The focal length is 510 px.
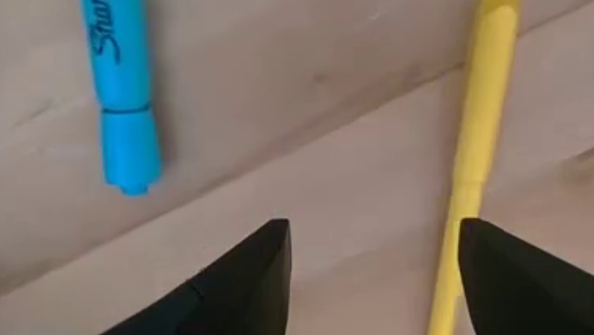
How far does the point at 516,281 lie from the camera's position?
7.8 cm

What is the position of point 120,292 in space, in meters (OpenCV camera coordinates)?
(-0.065, 0.047, 0.194)

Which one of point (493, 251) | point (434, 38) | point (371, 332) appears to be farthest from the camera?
point (371, 332)

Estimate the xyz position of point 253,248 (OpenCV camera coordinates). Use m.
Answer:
(-0.007, 0.014, 0.089)

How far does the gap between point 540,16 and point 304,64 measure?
0.075m

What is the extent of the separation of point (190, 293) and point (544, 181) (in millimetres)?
140

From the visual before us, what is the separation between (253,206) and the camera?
0.179 meters

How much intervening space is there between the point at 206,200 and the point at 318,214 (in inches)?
1.56

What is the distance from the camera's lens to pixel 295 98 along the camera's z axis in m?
0.165

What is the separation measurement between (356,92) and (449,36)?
0.113 ft

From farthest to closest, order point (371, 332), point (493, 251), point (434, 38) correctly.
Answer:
point (371, 332)
point (434, 38)
point (493, 251)

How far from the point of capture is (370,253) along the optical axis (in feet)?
0.598

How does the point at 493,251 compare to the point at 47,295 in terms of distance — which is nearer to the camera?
the point at 493,251

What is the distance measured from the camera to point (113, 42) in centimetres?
14.7

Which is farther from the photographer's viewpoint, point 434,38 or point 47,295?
point 47,295

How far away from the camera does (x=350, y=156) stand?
171 mm

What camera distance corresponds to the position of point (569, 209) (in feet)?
0.563

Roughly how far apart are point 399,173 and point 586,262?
3.10 inches

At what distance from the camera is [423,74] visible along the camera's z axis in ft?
0.524

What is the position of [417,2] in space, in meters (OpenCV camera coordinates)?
(0.037, -0.051, 0.153)

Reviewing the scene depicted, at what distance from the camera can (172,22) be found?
6.29 inches

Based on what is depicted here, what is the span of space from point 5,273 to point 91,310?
1.32 inches
